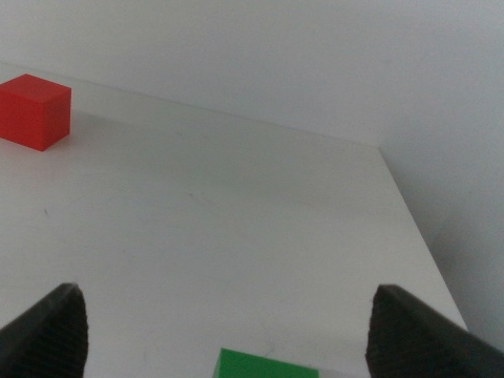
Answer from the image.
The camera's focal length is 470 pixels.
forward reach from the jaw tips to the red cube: 33.6 cm
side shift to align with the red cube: left by 16.7 cm
